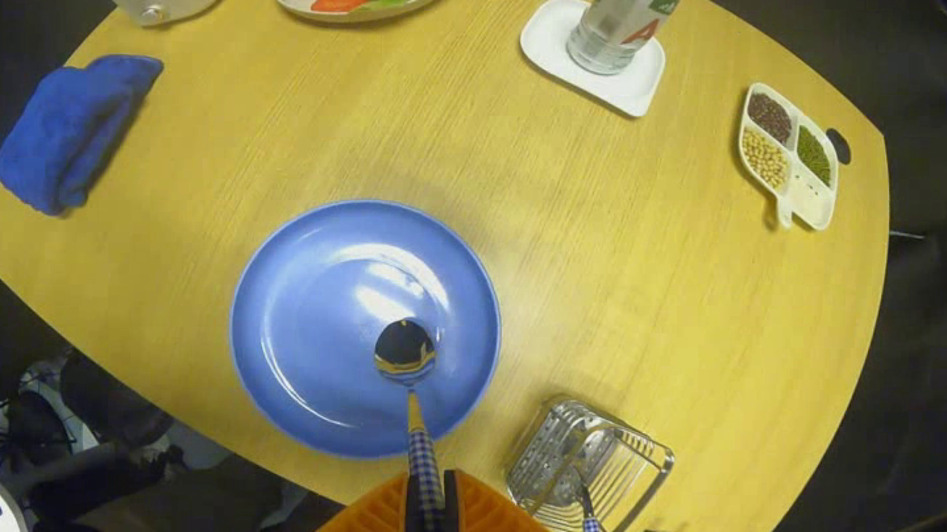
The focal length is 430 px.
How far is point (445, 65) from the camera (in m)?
0.334
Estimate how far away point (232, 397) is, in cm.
33.5
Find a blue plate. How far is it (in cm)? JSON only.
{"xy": [320, 335], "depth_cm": 32.9}
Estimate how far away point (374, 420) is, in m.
0.325
